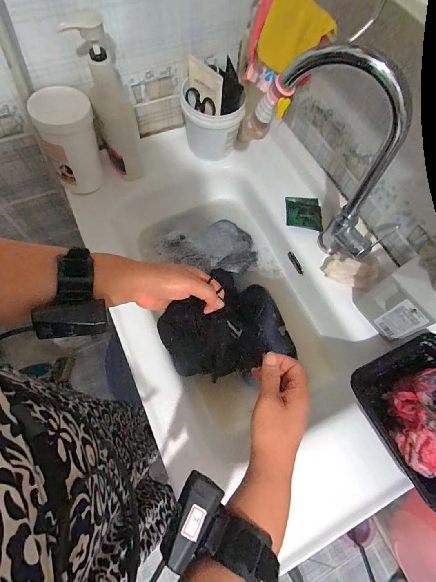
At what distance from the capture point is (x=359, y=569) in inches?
39.77

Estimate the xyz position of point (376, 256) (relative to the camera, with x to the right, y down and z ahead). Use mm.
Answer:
(288, -64, 564)

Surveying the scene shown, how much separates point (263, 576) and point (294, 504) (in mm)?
220

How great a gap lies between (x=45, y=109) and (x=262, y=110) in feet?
1.151

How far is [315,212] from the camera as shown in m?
0.619

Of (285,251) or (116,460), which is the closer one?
(116,460)

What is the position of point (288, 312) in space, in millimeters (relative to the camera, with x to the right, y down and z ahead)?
(148, 45, 651)

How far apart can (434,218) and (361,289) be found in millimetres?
160

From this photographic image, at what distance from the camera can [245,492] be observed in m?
0.287

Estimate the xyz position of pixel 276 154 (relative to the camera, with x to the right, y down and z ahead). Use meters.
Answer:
(0.126, -0.291, 0.662)

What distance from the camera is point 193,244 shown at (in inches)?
27.52

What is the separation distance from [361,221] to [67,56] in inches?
23.11

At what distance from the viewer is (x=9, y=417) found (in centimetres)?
24.5

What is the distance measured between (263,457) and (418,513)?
0.605 m

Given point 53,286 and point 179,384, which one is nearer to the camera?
point 53,286

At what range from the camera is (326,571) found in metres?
1.023

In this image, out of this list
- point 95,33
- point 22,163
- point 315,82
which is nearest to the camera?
point 95,33

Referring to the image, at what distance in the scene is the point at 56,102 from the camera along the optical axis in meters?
0.512

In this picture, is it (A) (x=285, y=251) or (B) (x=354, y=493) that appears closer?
(B) (x=354, y=493)

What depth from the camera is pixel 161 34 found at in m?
0.534

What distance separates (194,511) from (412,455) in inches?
11.74

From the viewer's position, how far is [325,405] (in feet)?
1.855

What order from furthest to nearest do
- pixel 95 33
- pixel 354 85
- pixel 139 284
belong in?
pixel 354 85 > pixel 95 33 > pixel 139 284
